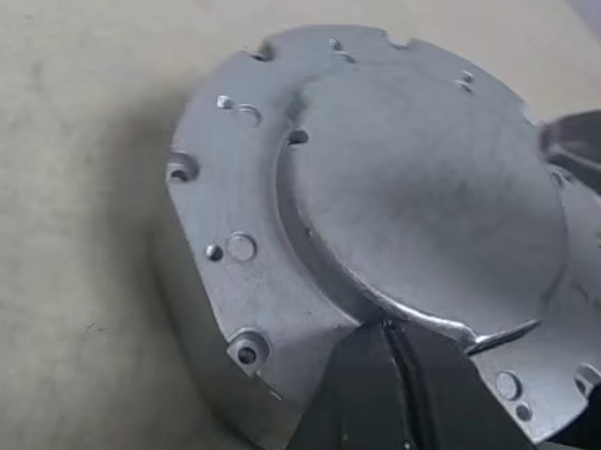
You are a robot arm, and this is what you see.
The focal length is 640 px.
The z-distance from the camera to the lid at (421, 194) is 4.7 inches.
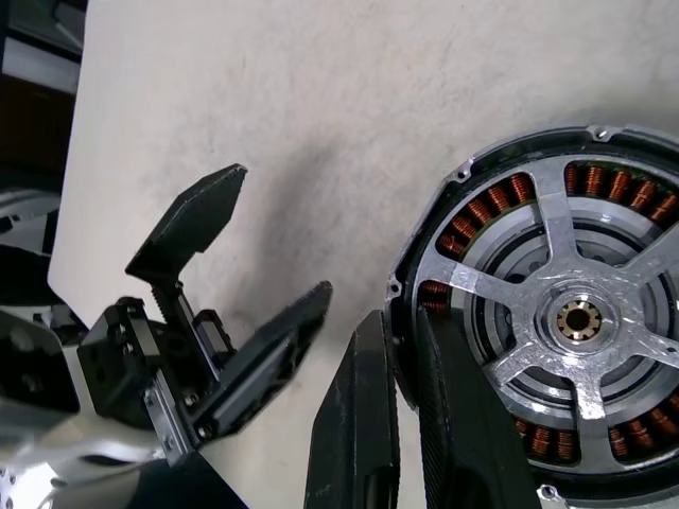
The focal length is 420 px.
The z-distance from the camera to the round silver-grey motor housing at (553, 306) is 3.5 inches.
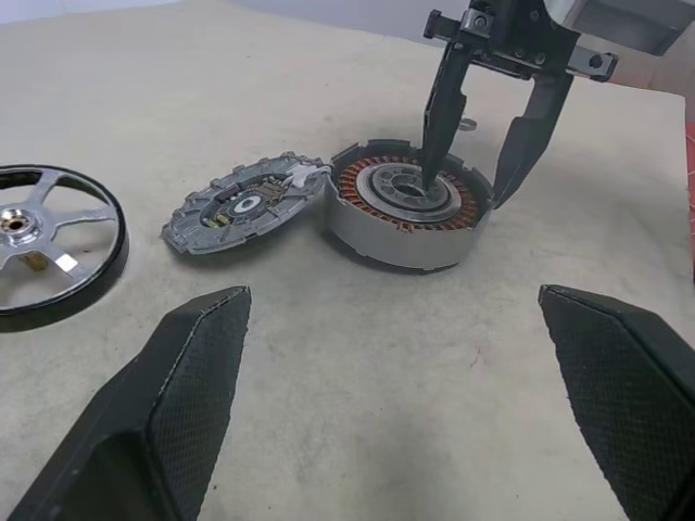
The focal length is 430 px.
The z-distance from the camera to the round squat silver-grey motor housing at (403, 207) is 8.6 inches.
